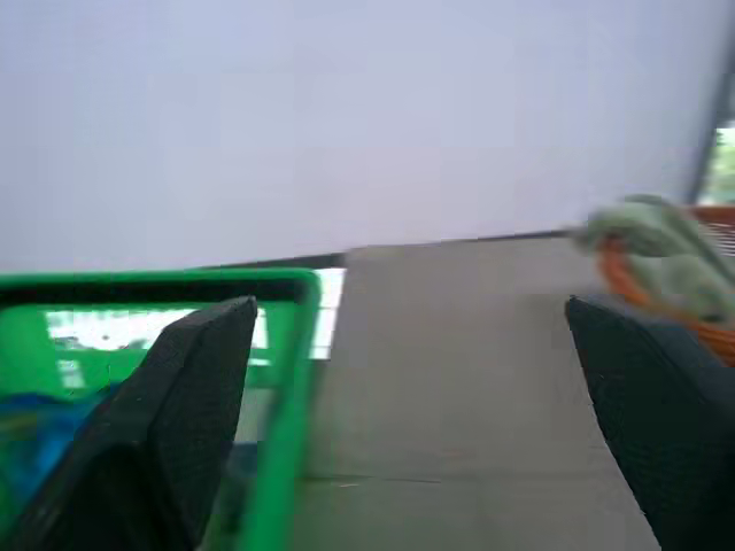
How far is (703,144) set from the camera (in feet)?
2.16

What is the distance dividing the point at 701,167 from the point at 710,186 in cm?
3.3

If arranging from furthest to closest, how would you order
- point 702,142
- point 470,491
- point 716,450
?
point 702,142
point 470,491
point 716,450

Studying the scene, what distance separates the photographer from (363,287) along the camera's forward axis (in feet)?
1.81

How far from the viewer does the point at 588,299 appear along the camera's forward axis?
0.10 m

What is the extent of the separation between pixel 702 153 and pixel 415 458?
663 millimetres

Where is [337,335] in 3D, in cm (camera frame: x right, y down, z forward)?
(-3.2, 6.1, 46.9)

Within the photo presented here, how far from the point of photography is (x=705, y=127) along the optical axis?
0.65m

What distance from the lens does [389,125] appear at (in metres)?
0.64

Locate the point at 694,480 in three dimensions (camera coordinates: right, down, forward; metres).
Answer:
(0.047, 0.029, 0.064)

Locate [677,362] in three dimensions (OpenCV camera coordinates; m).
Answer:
(0.047, 0.013, 0.068)

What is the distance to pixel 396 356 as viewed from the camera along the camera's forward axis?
0.43m

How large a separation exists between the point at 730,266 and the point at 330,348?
355mm

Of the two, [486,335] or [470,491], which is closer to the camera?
[470,491]

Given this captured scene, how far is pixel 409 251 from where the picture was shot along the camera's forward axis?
618mm

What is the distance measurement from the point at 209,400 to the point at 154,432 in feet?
0.05

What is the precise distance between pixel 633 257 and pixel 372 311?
0.850ft

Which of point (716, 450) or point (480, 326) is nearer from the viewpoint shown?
point (716, 450)

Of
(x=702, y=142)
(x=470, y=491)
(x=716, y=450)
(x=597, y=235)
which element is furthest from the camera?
(x=702, y=142)

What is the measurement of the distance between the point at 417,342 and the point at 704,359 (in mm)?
383

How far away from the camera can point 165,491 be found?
0.203ft

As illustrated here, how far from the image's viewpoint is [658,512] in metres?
0.07

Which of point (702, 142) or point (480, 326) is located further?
point (702, 142)
